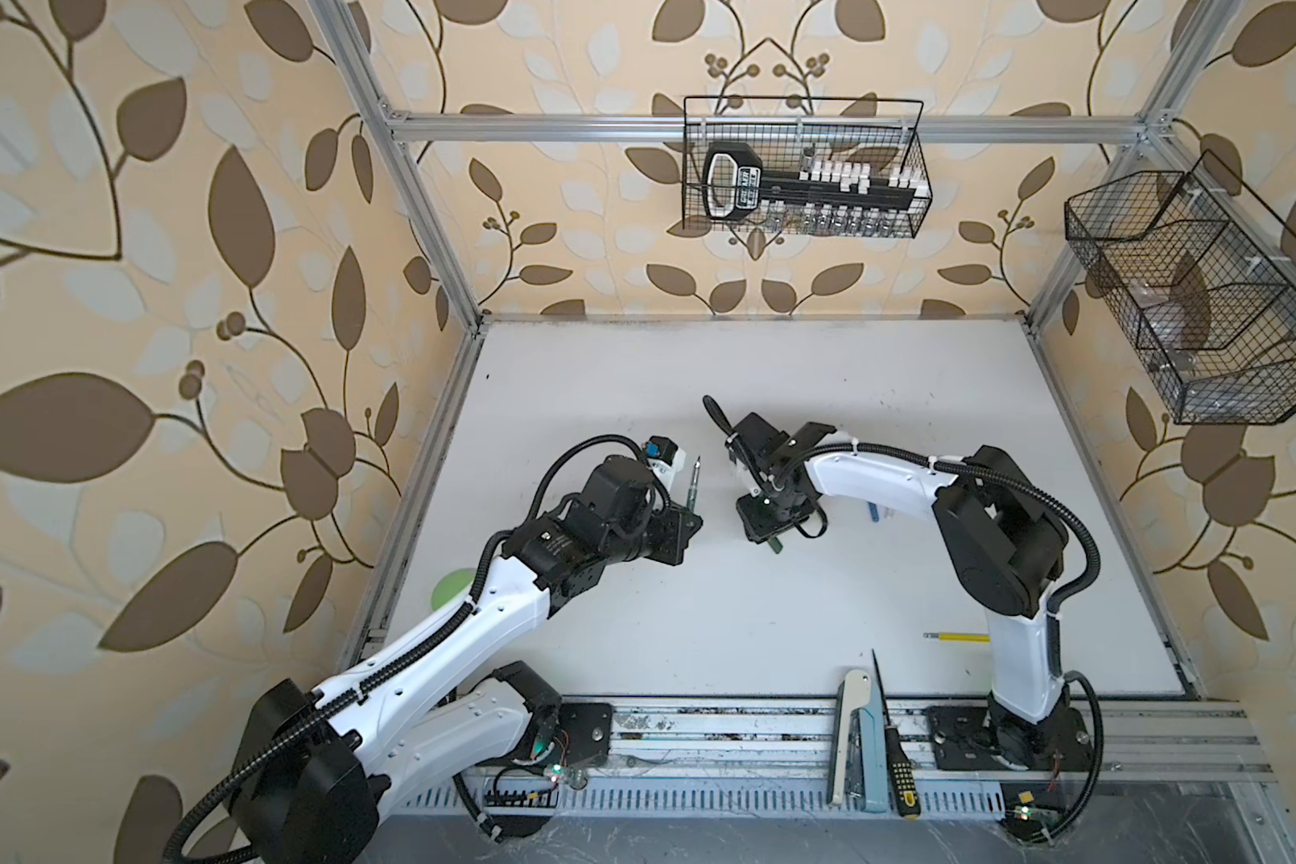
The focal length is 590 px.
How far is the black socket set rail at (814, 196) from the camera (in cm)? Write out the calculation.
Endpoints: (808, 234), (820, 158)
Real size ≈ 11.2 cm
Size in the image = √((820 - 808)² + (234 - 158)²) = 77 px
Depth = focal length × real size / size in the image = 590 × 11.2 / 77 = 85.8 cm
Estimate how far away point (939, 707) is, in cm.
77.8
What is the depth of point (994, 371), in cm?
113.7
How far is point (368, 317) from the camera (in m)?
0.918
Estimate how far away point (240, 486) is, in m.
0.683
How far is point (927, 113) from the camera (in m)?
0.916
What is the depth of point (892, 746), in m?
0.736
